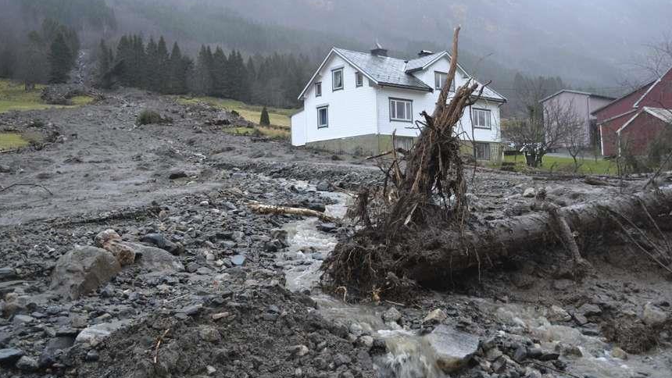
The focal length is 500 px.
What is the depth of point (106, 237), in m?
7.28
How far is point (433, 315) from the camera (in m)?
5.59
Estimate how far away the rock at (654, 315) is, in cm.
602.0
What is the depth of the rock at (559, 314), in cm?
626.6
